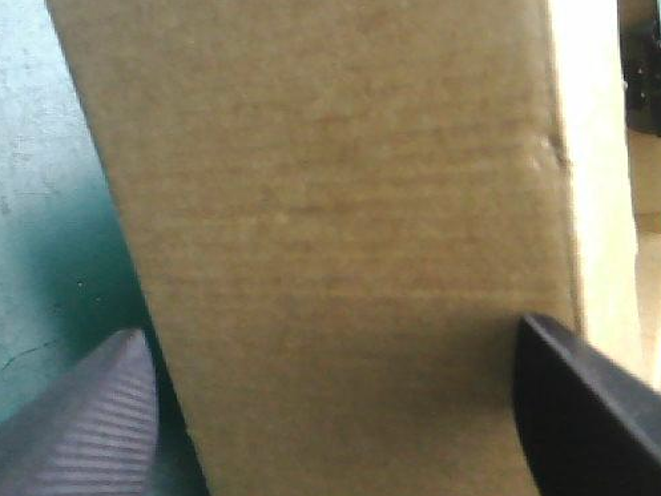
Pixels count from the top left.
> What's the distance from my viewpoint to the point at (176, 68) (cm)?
12.7 cm
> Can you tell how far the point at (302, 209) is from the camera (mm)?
130 mm
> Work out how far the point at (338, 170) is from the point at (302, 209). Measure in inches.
0.5 in
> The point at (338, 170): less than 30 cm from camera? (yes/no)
Yes
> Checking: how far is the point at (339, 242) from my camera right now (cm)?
13.0 cm
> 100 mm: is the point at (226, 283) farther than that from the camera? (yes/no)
Yes
